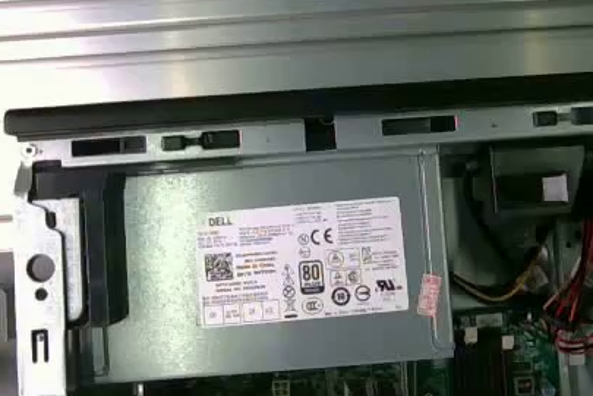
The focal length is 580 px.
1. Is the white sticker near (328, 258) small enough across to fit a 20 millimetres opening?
No.
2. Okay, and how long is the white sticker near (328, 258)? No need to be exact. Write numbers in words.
Seventy-six millimetres.
